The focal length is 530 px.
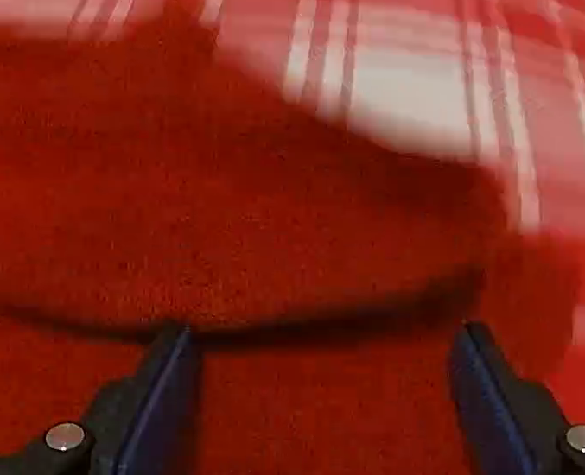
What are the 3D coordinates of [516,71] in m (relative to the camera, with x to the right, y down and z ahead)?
(0.100, -0.073, 0.214)

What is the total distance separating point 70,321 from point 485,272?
0.414 ft

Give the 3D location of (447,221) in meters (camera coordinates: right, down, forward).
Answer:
(0.050, -0.005, 0.168)

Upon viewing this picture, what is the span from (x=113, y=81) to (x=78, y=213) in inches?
2.22

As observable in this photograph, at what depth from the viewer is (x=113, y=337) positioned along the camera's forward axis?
139 mm

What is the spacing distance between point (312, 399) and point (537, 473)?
0.236ft

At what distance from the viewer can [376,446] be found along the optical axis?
130 millimetres

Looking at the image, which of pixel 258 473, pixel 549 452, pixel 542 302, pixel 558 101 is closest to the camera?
pixel 549 452

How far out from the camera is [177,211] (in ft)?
0.513

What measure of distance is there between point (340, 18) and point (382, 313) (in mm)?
134

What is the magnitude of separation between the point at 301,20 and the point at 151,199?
0.107m

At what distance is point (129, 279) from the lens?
0.145 metres

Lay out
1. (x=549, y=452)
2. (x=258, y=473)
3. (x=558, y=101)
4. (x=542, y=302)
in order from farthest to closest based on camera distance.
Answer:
(x=558, y=101) > (x=542, y=302) > (x=258, y=473) > (x=549, y=452)

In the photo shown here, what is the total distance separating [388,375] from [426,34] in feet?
0.499

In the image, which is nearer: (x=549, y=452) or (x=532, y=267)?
(x=549, y=452)

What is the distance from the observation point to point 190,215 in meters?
0.156

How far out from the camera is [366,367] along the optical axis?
0.141 metres

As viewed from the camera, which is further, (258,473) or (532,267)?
(532,267)

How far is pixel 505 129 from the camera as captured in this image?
0.645 ft

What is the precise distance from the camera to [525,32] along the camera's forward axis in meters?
0.229

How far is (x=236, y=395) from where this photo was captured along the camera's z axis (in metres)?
0.135

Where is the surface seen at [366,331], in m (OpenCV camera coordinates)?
(0.021, 0.026, 0.146)

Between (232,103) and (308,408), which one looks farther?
(232,103)
